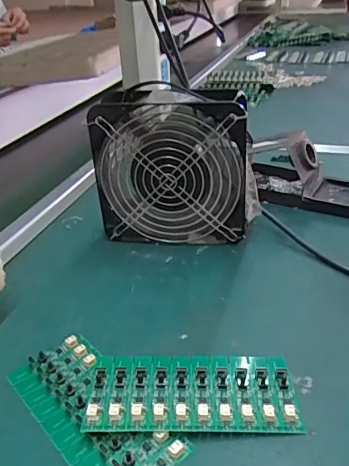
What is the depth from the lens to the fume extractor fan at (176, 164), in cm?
47.0
